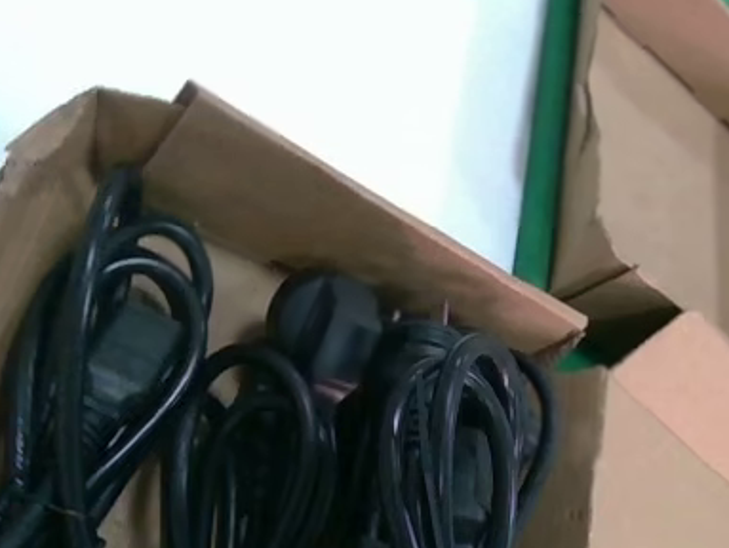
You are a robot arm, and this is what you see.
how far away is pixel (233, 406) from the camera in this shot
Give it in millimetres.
237 millimetres.
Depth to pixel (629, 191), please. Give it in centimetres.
43.0 centimetres.
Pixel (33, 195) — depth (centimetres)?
21.1 centimetres.
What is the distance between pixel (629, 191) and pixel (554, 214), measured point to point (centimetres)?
8.7 centimetres.
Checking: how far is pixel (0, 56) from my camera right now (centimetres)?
25.6 centimetres.
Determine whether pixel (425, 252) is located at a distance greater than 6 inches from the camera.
Yes.
